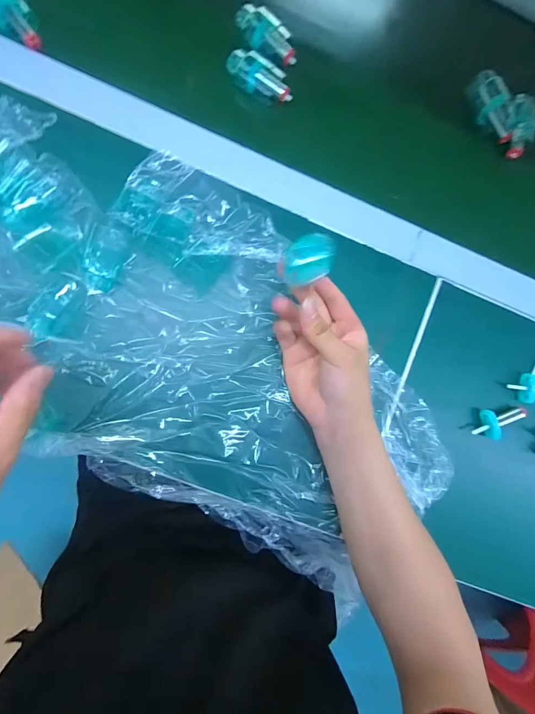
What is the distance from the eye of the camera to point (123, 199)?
328 millimetres

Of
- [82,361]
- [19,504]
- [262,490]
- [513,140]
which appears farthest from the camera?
[19,504]

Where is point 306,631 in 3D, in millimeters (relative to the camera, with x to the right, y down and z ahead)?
(42, 296, 379)

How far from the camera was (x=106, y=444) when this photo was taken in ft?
1.052

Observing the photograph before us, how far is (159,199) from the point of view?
0.333 metres

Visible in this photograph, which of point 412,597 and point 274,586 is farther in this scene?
point 274,586

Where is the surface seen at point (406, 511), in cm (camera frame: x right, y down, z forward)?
(12.8, 14.3, 32.3)

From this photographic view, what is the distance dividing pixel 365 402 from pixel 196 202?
252 mm

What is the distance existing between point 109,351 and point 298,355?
17.2 cm

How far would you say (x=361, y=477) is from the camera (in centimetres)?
30.5

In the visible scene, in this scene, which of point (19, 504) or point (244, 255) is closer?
point (244, 255)

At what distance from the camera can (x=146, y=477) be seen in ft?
1.067

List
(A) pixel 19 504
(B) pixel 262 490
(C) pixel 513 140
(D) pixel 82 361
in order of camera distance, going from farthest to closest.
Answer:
1. (A) pixel 19 504
2. (C) pixel 513 140
3. (B) pixel 262 490
4. (D) pixel 82 361

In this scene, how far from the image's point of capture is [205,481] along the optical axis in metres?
0.336

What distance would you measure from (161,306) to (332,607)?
1.447 feet

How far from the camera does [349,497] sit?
1.042ft

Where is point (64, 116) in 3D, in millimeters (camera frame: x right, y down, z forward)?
(-203, -240, 343)

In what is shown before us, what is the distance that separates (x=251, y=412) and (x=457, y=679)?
0.272m

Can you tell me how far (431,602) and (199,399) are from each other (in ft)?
0.884

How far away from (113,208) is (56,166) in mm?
71

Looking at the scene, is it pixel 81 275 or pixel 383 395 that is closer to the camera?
pixel 81 275

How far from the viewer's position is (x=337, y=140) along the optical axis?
52.5 cm

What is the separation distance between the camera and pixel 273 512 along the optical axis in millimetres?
351
